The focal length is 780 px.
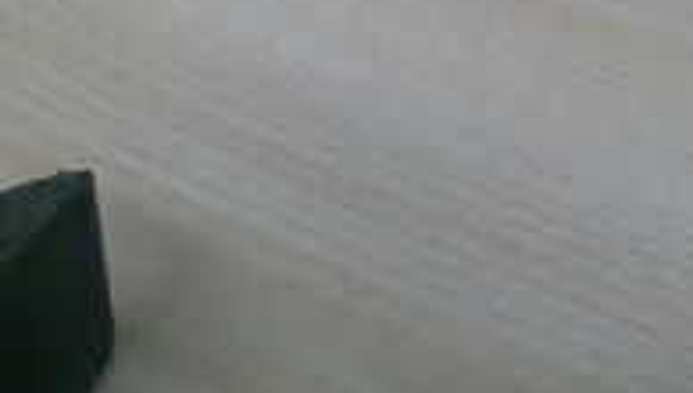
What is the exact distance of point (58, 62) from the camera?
0.12 metres

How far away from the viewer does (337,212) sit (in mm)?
106

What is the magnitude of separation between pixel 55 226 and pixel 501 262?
5.5 cm

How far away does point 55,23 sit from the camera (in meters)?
0.12

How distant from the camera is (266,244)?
105 millimetres

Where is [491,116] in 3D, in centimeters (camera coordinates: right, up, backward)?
(2.1, 1.2, -11.0)

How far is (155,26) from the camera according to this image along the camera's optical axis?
12.0 cm

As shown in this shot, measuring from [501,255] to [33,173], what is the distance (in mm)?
65

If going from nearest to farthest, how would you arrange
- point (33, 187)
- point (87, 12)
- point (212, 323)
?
point (33, 187) < point (212, 323) < point (87, 12)

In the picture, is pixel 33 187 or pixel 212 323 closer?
pixel 33 187

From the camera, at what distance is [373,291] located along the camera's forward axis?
0.332ft

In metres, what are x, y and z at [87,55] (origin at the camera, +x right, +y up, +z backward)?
(-0.039, 0.021, -0.119)

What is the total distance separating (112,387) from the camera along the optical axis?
0.10m

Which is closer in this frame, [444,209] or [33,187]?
[33,187]

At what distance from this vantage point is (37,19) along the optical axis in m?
0.12

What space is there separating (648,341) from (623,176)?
0.02m

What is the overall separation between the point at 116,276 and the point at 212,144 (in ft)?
0.07

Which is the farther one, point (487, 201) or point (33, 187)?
point (487, 201)

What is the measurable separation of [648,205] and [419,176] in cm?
3.1

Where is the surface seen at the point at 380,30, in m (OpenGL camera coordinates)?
(0.005, 0.025, -0.117)

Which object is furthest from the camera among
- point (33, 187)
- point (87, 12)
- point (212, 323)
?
point (87, 12)

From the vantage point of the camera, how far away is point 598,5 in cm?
11.6
